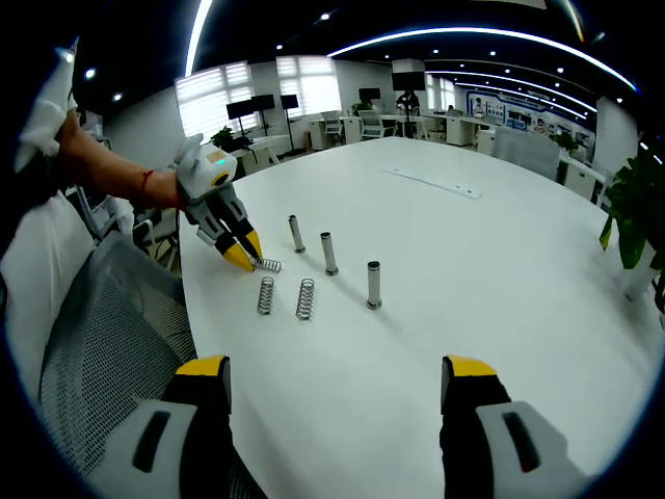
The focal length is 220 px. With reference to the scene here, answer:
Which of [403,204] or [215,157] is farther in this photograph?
[403,204]

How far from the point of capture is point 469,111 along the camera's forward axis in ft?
17.588

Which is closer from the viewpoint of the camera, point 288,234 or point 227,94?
point 288,234

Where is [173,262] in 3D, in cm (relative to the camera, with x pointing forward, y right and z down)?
(169.9, -159.1, 4.6)

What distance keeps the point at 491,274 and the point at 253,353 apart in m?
0.313

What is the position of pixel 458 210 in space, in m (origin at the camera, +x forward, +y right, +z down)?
(0.384, 0.244, -0.095)

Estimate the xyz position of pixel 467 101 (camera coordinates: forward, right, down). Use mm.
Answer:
(5160, 4554, -5465)

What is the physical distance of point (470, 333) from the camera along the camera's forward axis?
18.9cm

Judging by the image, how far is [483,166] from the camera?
63.0 centimetres

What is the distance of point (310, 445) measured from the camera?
0.128 metres

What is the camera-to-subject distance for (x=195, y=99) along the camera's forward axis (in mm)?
2815

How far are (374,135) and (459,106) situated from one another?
554.7 centimetres

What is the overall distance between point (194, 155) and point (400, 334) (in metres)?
0.308

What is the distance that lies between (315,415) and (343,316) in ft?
0.364

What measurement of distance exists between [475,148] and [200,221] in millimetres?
5906

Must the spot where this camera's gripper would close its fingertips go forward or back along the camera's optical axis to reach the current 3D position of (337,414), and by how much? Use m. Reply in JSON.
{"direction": "forward", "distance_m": 0.025}

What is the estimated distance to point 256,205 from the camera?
1.718 ft

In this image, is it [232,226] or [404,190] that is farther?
[404,190]

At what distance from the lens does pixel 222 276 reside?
0.314 metres

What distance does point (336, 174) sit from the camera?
24.90 inches

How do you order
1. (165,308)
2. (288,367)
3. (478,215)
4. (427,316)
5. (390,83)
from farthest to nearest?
(390,83) > (478,215) > (165,308) > (427,316) > (288,367)

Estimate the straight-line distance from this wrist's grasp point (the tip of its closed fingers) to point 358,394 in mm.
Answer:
70

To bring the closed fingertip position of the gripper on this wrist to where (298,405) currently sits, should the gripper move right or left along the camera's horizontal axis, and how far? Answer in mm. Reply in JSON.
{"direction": "left", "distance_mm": 37}

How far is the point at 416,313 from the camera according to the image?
0.727 feet

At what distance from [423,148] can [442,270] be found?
0.845 metres

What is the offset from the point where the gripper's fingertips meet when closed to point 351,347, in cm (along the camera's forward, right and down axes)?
(7.6, 1.1, 2.6)

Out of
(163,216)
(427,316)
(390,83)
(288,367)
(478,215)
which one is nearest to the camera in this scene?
(288,367)
